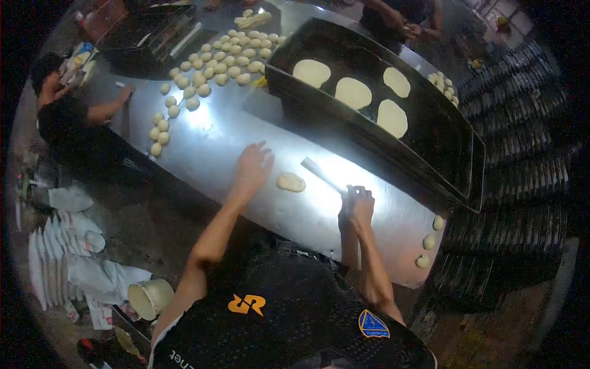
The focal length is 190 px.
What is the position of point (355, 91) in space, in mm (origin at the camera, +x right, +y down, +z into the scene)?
(178, -293, 493)

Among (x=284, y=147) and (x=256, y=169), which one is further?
(x=284, y=147)

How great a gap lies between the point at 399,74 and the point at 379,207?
50.0cm

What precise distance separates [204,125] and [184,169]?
0.17m

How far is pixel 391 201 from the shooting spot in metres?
0.61

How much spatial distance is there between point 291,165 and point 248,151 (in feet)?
0.49

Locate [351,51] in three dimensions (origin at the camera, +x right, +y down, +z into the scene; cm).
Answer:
(19.8, -49.1, 52.4)

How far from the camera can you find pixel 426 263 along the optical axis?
566 millimetres

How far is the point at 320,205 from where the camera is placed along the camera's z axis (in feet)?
1.92

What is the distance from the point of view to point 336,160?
610 millimetres

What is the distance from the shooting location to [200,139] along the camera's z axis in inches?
23.50

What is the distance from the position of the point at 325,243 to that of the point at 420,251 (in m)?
0.39

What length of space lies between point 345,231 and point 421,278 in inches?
16.26

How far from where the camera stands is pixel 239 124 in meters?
0.61

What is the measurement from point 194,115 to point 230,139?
20.2cm

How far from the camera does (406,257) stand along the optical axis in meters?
0.57

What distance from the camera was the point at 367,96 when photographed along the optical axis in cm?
49.4

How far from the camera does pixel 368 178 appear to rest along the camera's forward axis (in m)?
0.62

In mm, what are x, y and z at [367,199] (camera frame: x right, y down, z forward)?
(212, 31, 535)
